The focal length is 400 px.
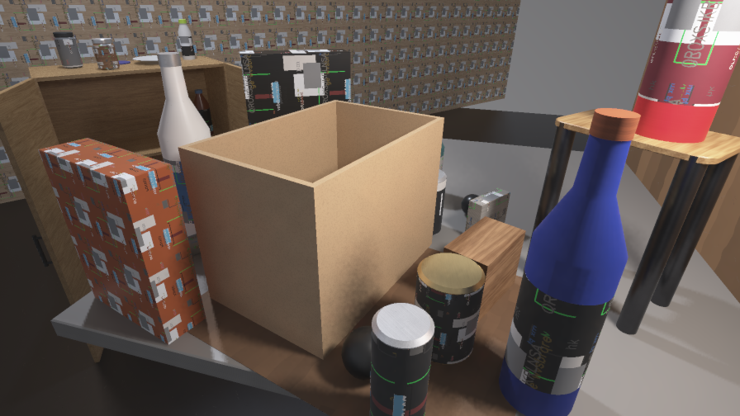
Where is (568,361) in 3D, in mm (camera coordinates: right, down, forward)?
(180, 139, 365)

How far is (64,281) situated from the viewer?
1251 mm

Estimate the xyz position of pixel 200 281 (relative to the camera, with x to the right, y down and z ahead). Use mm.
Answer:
(-251, 109, 595)

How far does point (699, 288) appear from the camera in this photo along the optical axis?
0.597 meters

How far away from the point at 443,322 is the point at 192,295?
0.305m

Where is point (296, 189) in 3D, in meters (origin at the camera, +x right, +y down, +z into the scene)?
(-0.070, -0.018, 0.381)

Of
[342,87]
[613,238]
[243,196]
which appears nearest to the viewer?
[613,238]

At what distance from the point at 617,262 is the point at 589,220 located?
41 millimetres

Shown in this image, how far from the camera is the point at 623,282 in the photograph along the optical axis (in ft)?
1.992

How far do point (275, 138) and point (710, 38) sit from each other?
0.509 m

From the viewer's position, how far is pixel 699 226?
0.501 meters

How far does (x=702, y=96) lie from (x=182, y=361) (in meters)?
0.646

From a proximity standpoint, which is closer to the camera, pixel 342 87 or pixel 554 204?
pixel 554 204

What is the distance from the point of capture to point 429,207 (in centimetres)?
64.0

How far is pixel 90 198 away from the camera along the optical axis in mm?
438

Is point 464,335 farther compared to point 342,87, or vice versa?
point 342,87

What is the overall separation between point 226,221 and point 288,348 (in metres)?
0.168

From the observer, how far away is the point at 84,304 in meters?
0.549

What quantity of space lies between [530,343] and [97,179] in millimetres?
456

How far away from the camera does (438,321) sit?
1.424ft

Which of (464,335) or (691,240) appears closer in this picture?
(464,335)

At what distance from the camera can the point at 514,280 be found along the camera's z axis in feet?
1.956

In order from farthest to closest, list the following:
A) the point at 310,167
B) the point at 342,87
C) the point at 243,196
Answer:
the point at 342,87 > the point at 310,167 > the point at 243,196
